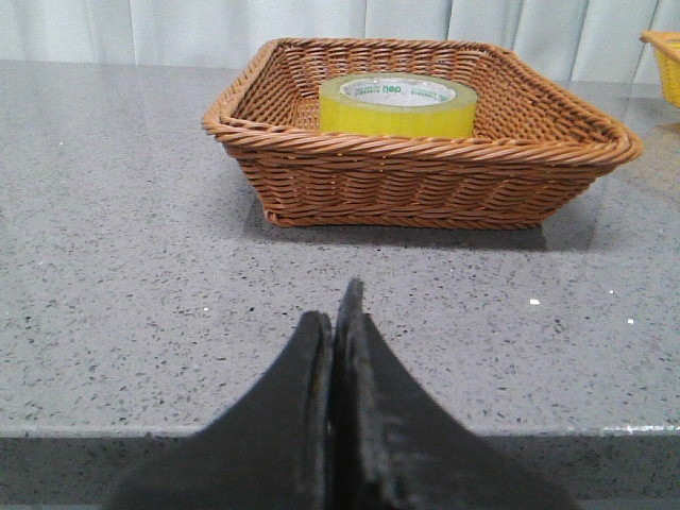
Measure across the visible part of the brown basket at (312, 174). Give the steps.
True size ≈ 23.1 cm
Edge pixels: (207, 131), (635, 136)
Size in pixels = sqrt((635 - 207)^2 + (136 - 131)^2) = 428 px
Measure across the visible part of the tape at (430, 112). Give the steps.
True size ≈ 10.2 cm
Edge pixels: (320, 102), (475, 107)
Size in pixels = sqrt((475 - 320)^2 + (107 - 102)^2) = 155 px
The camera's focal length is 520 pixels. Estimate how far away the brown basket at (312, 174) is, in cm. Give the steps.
Depth = focal length * true size / size in pixels = 520 * 23.1 / 428 = 28.1 cm
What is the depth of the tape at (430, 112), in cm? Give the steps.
Depth = focal length * true size / size in pixels = 520 * 10.2 / 155 = 34.2 cm
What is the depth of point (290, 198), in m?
0.297
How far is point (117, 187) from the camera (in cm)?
36.2
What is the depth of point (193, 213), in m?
0.331
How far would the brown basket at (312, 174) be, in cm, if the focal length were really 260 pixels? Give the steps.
Depth = focal length * true size / size in pixels = 260 * 23.1 / 428 = 14.0 cm
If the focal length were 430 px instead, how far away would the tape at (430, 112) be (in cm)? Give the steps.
Depth = focal length * true size / size in pixels = 430 * 10.2 / 155 = 28.3 cm
